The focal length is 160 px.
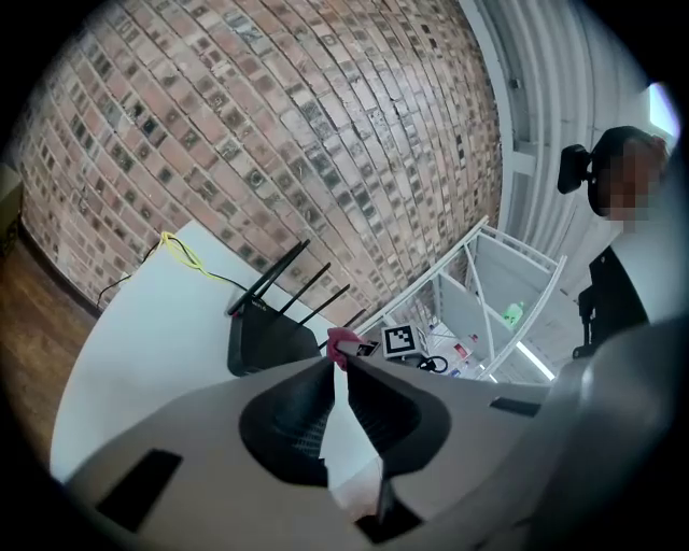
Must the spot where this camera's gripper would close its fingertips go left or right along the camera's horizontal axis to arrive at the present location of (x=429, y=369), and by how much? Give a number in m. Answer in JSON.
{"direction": "right", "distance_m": 0.149}

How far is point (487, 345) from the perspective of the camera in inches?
33.16

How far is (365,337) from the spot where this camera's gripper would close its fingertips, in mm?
1135

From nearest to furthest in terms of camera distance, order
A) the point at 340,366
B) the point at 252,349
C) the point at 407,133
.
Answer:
the point at 252,349
the point at 340,366
the point at 407,133

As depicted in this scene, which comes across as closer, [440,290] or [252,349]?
[252,349]

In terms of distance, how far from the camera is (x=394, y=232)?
2.356ft

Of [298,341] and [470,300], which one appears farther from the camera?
[470,300]

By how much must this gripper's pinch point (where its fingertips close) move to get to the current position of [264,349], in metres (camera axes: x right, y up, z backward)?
(-0.158, -0.090, -0.161)

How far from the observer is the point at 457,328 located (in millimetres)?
1233

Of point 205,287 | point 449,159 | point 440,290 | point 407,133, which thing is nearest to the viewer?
point 205,287

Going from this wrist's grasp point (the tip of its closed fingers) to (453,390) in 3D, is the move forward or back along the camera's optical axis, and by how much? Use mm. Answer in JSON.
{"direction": "back", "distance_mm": 58}

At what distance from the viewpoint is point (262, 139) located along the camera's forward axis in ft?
1.13

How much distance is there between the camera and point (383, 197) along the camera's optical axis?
1.964 ft

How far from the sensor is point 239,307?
285 mm

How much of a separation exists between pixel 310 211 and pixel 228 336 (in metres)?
0.43

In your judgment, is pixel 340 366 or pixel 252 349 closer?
pixel 252 349

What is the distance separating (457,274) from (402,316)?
637mm

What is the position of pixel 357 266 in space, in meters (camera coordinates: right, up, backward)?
(0.063, 0.031, -0.737)

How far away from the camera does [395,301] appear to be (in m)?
0.94

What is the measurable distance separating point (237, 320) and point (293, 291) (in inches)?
14.99

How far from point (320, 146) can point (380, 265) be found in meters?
0.57

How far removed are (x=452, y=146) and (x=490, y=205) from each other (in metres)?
0.74

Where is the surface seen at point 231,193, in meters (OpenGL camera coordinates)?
(-0.324, 0.231, -0.387)

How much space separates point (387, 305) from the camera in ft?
3.33

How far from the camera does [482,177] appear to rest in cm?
77.1

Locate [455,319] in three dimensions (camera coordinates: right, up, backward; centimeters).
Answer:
(90.8, -37.6, -114.5)

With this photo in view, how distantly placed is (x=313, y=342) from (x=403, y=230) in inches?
24.28
